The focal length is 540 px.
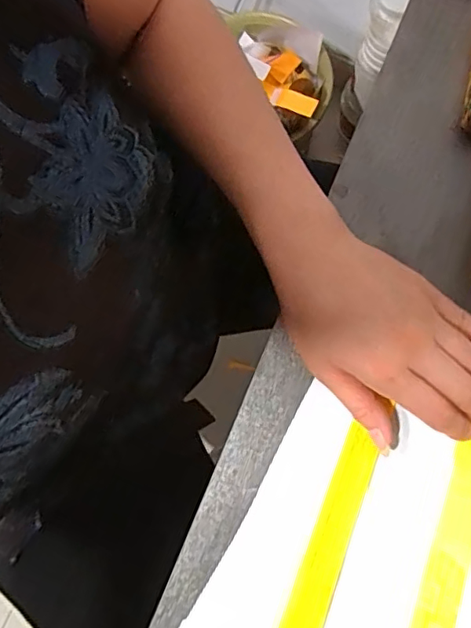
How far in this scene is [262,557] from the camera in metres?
0.367

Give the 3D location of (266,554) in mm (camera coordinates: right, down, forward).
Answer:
(24, 140, 367)

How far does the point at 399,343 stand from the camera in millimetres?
300

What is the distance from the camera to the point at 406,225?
1.196 feet

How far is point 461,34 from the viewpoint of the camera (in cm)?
36.4

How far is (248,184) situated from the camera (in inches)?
12.89

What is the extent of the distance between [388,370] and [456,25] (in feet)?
0.895

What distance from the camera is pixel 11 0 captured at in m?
0.207

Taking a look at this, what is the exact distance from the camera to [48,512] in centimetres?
48.8

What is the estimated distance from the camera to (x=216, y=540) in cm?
37.1

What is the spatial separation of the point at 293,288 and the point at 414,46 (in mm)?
218

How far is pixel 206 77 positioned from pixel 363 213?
0.463 feet

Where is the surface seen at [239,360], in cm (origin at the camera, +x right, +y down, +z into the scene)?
(1.7, 7.5, 109.3)

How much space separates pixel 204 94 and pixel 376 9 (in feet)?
1.568

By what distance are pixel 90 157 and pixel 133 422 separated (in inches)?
9.78

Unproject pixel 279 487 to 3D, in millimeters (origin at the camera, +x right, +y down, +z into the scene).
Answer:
(32, 102, 365)

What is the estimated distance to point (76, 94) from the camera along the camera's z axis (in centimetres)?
24.8
